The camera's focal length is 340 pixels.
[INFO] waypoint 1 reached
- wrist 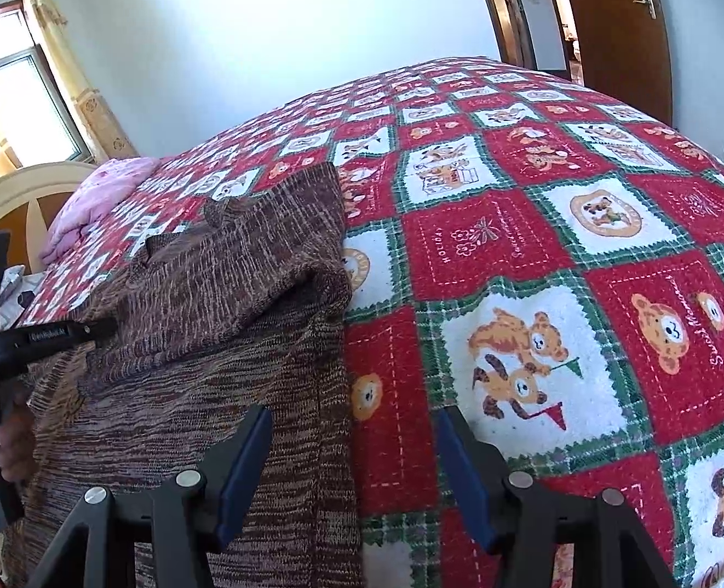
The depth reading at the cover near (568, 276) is 0.150 meters.
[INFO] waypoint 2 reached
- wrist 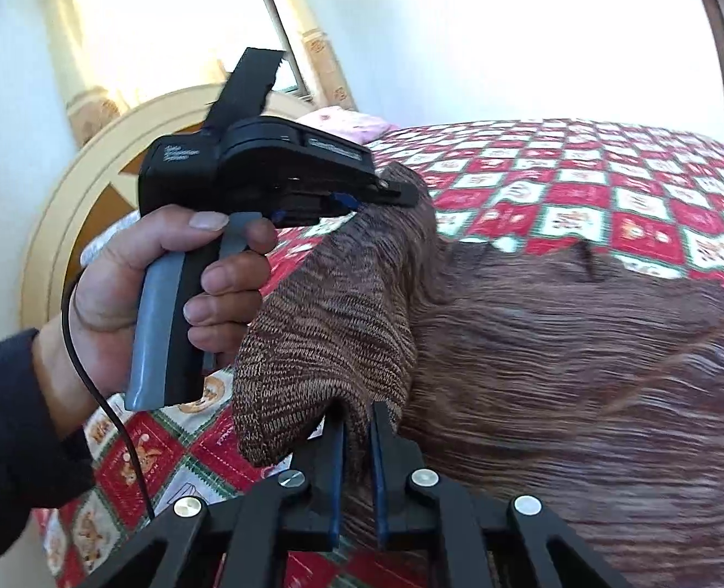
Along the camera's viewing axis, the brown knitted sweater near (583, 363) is 0.168 meters out.
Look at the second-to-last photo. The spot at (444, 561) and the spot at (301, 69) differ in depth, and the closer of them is the spot at (444, 561).
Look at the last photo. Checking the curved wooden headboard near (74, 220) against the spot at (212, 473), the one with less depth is the spot at (212, 473).
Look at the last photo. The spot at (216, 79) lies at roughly 1.137 meters from the camera.
